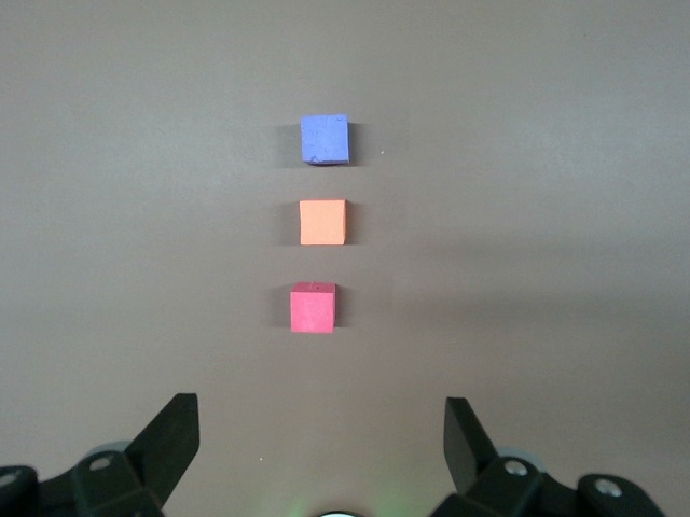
How broad is the orange block at (x=321, y=215)?
Options: 12.0 cm | 6.0 cm
6.0 cm

width check, the red-pink cube at (x=313, y=298) vs 3 cm: is it wider
Options: No | Yes
Yes

how far away is the red-pink cube at (x=313, y=298) from the orange block at (x=321, y=215)
Options: 7.3 cm | 11.7 cm
11.7 cm

